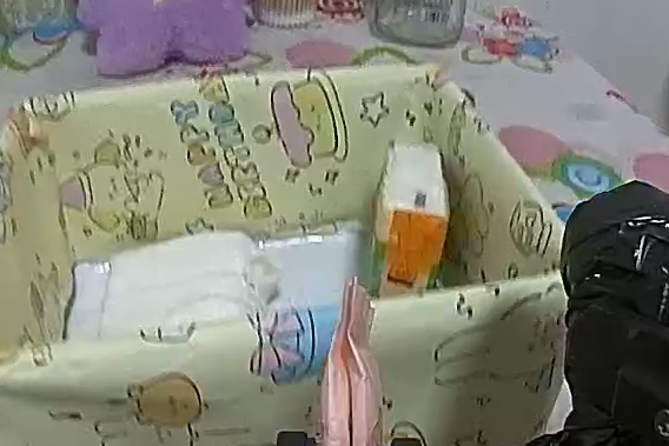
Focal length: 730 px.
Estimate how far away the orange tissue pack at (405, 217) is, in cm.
27.0
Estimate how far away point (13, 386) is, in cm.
17.7
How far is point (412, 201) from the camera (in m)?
0.271
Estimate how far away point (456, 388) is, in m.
0.229
